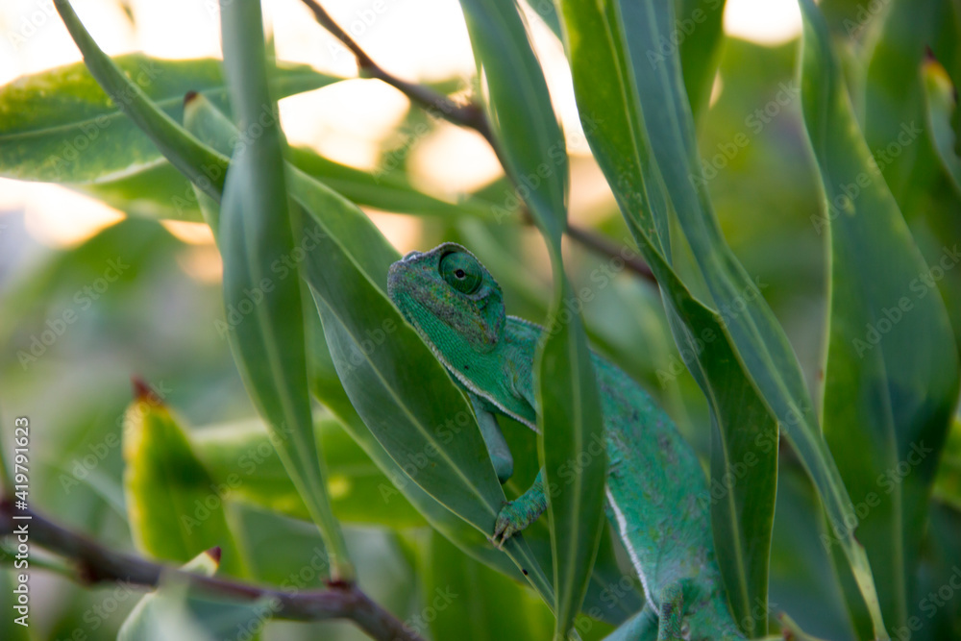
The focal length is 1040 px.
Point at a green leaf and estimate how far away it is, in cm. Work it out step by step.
Location: (385, 344)
Opposite edges: (201, 98), (547, 598)
Size in pixels = √((547 - 201)² + (598 - 98)²) = 608 px
Actual size ≈ 11.5 cm
Depth = focal length · actual size / size in pixels = 1040 · 11.5 / 608 = 19.7 cm
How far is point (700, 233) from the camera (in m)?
0.21
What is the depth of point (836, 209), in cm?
23.0
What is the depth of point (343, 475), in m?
0.27
